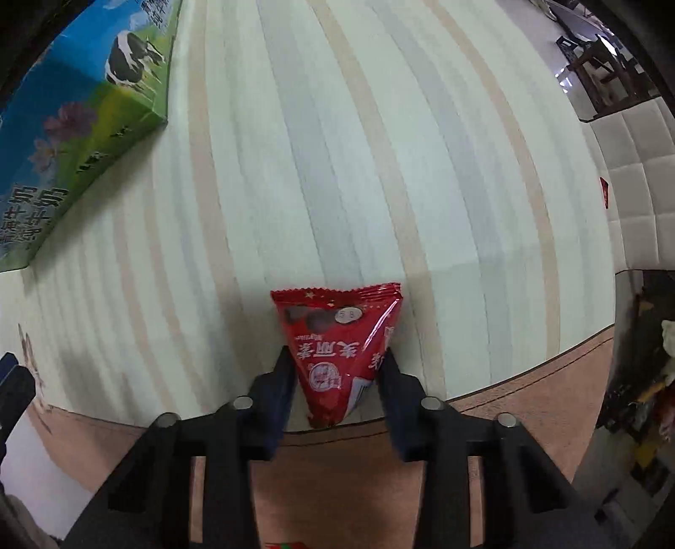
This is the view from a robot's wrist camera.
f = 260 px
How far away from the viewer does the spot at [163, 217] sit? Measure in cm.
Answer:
The spot at [163, 217] has a depth from the camera of 13.3cm.
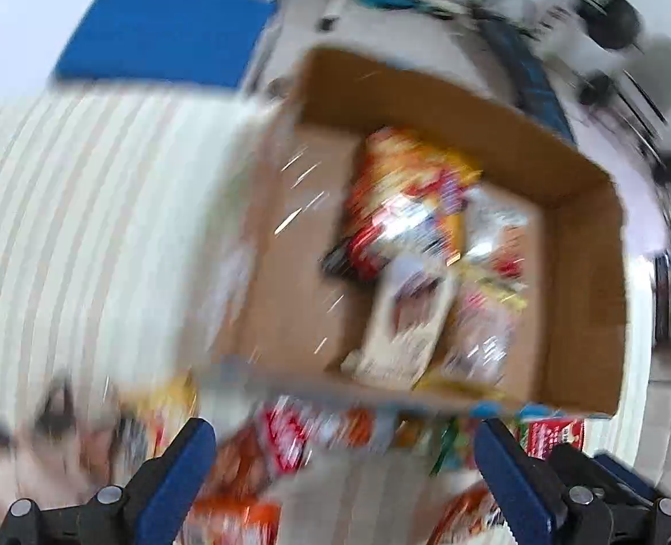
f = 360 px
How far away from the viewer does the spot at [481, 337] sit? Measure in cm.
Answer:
The spot at [481, 337] has a depth from the camera of 28.0cm.
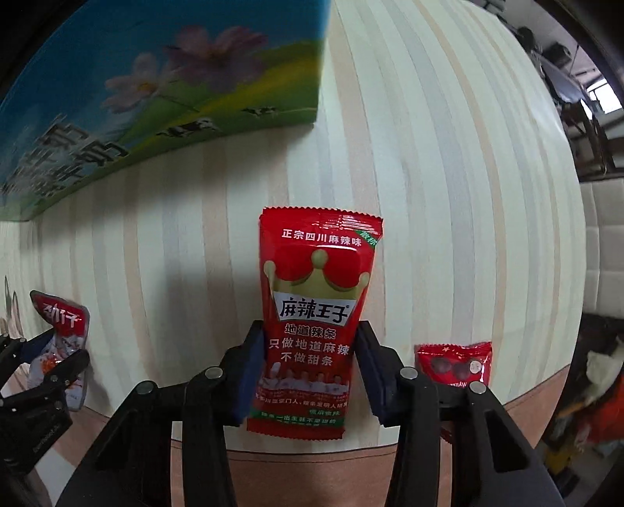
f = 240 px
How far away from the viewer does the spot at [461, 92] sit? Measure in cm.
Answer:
The spot at [461, 92] has a depth from the camera of 11.4cm.
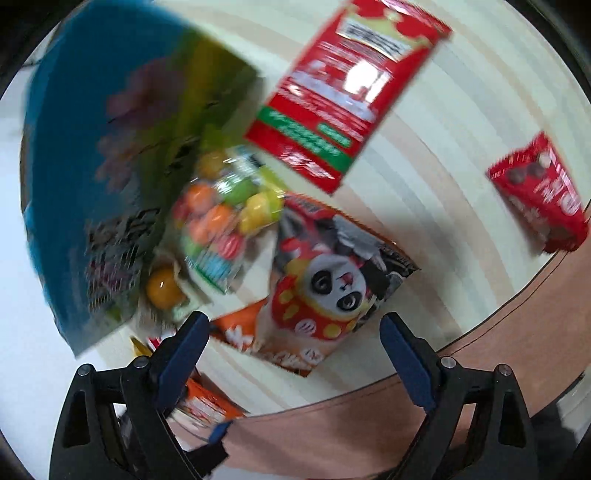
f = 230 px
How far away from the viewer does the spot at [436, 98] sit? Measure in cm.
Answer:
The spot at [436, 98] has a depth from the camera of 8.8cm.
